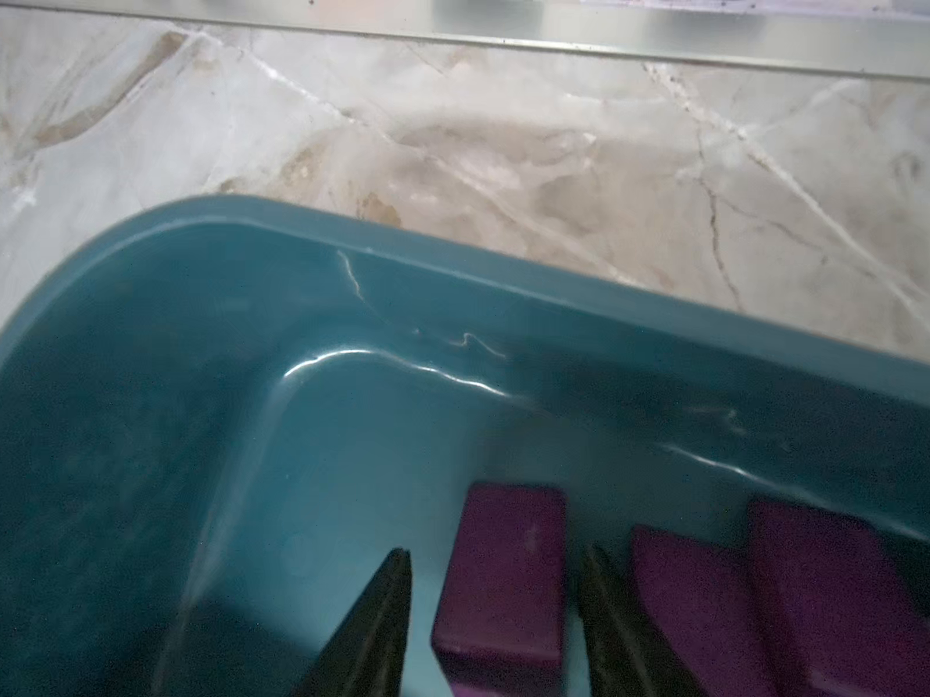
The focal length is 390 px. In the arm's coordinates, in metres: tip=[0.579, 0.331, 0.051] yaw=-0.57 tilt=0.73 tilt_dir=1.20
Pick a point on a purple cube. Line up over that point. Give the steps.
Purple cube: pixel (503, 601)
Spot straight below the gripper: (499, 569)
Error right in the image ≈ 0.002 m
Error up in the image ≈ -0.005 m
Image right, in the arm's axes = (cos(yaw), sin(yaw)) = (cos(-0.57), sin(-0.57)) = (0.842, -0.540)
Image up, in the arm's axes = (-sin(yaw), cos(yaw)) = (0.540, 0.842)
Move = error right · image right + error up · image up = 0.002 · (0.842, -0.540) + (-0.005) · (0.540, 0.842) = (-0.001, -0.005) m
Goal = tip + move = (0.579, 0.331) + (-0.001, -0.005) = (0.578, 0.326) m
Distance to move = √((-0.001)² + (-0.005)²) = 0.005 m
Lined up before the move (within 0.02 m)? 0.005 < 0.02, so yes
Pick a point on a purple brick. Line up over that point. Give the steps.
Purple brick: pixel (689, 577)
Spot straight below the gripper: (499, 569)
Error right in the image ≈ 0.046 m
Error up in the image ≈ -0.001 m
Image right, in the arm's axes = (cos(yaw), sin(yaw)) = (cos(-0.57), sin(-0.57)) = (0.842, -0.540)
Image up, in the arm's axes = (-sin(yaw), cos(yaw)) = (0.540, 0.842)
Move = error right · image right + error up · image up = 0.046 · (0.842, -0.540) + (-0.001) · (0.540, 0.842) = (0.038, -0.026) m
Goal = tip + move = (0.579, 0.331) + (0.038, -0.026) = (0.617, 0.305) m
Distance to move = √(0.038² + (-0.026)²) = 0.046 m
Lined up before the move (within 0.02 m)? 0.046 ≥ 0.02, so no
